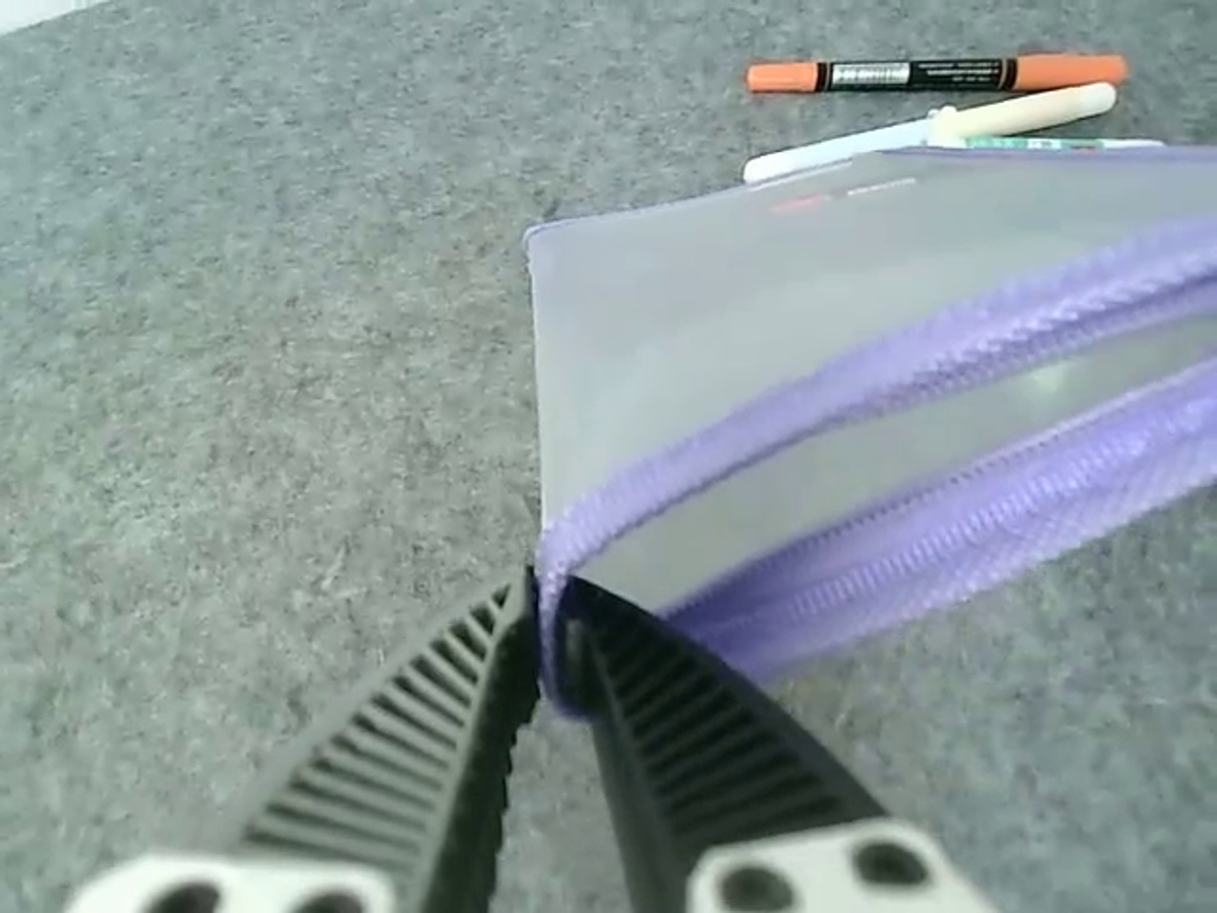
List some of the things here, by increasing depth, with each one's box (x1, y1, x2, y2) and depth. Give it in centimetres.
1. white marker: [744, 84, 1116, 183], 32.1 cm
2. orange marker: [747, 53, 1128, 93], 32.7 cm

